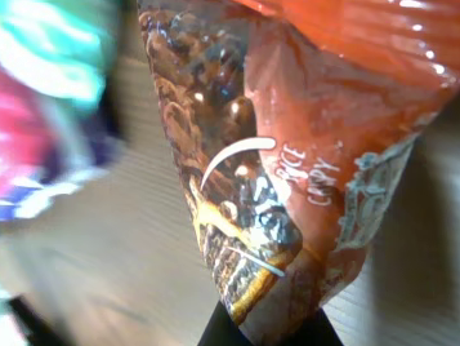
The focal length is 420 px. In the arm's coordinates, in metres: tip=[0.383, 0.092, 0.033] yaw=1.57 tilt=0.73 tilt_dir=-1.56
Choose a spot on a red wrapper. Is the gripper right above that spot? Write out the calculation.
Red wrapper: at (308, 38)
Spot straight below the gripper: (362, 216)
Gap right in the image ≈ 0.006 m, ignoring height (the point only appears left of the landing spot because of the viewpoint)
Gap up in the image ≈ 0.060 m
Image right, in the arm's axes = (cos(yaw), sin(yaw)) = (cos(1.57), sin(1.57)) = (0.001, 1.000)
Image up, in the arm's axes = (-sin(yaw), cos(yaw)) = (-1.000, 0.001)
Move = gap right · image right + gap up · image up = 0.006 · (0.001, 1.000) + 0.060 · (-1.000, 0.001) = (-0.060, 0.006) m
Goal = tip + move = (0.383, 0.092) + (-0.060, 0.006) = (0.323, 0.098) m
Length of the move = √((-0.060)² + 0.006²) = 0.060 m
Lined up (within 0.02 m)? 0.060 ≥ 0.02, so no
